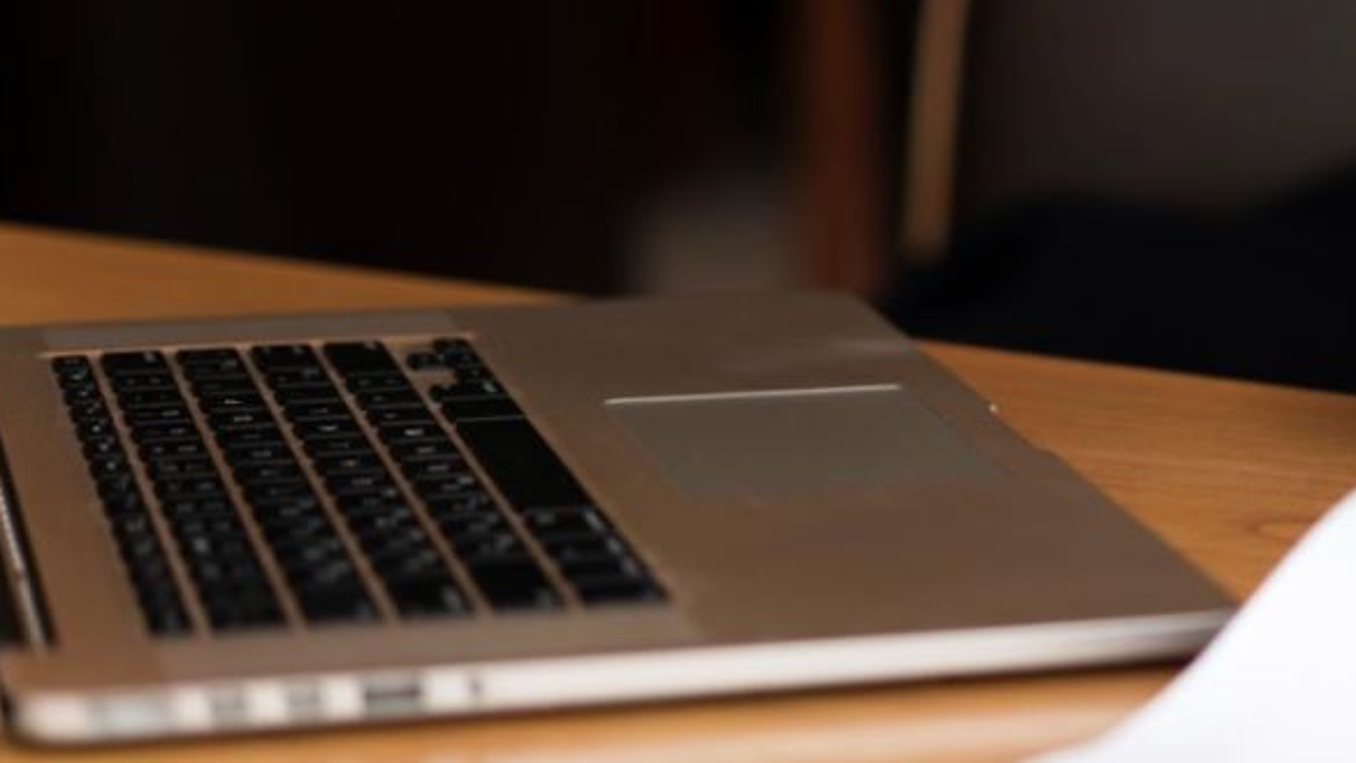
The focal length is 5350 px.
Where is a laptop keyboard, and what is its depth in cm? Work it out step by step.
Position in the image: (334, 488)
Edge pixels: (73, 432), (645, 567)
Span in pixels = √((645 - 73)² + (567 - 432)²) = 588 px
Physical span ≈ 15.6 cm
Depth = focal length × physical span / span in pixels = 5350 × 15.6 / 588 = 141.9 cm
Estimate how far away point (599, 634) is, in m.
1.33
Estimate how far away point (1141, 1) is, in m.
2.45
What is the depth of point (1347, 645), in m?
1.34
